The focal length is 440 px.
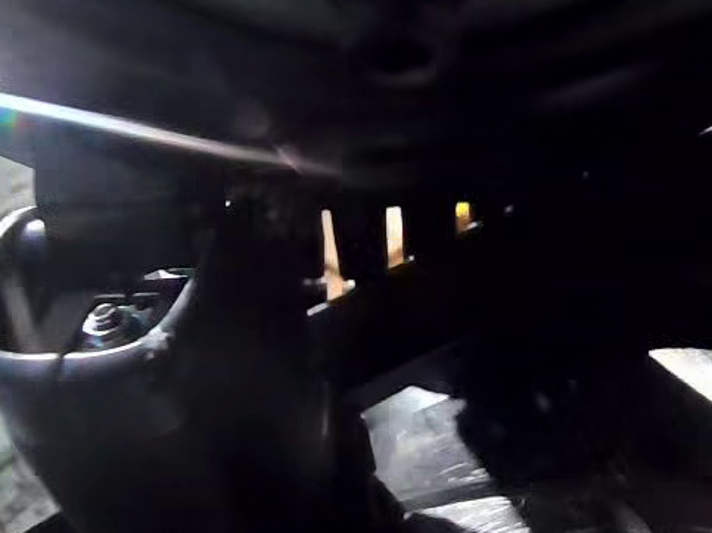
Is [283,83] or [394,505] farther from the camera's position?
[394,505]

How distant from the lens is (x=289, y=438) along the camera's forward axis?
72 millimetres

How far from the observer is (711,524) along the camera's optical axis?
89 mm

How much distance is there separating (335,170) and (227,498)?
51 mm

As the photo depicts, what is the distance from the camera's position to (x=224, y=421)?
62 millimetres

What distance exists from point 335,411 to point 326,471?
1.1cm

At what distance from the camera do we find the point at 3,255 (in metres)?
0.068

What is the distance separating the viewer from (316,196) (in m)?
0.075

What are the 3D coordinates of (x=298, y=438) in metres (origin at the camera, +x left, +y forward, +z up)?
(0.010, 0.074, -0.029)

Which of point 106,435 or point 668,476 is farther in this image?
point 668,476

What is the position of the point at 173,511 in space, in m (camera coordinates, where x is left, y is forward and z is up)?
(0.026, 0.063, -0.035)

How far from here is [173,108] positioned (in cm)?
6.0

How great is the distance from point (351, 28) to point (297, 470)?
0.217 feet

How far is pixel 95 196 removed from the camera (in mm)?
66

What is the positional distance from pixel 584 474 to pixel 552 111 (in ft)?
0.284

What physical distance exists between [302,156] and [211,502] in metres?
0.052

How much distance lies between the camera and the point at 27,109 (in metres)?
0.061

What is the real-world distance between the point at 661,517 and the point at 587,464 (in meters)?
0.017

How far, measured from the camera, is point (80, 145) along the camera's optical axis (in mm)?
63

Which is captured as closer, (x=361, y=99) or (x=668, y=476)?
(x=361, y=99)

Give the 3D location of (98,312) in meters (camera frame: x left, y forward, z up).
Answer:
(0.036, 0.062, -0.007)
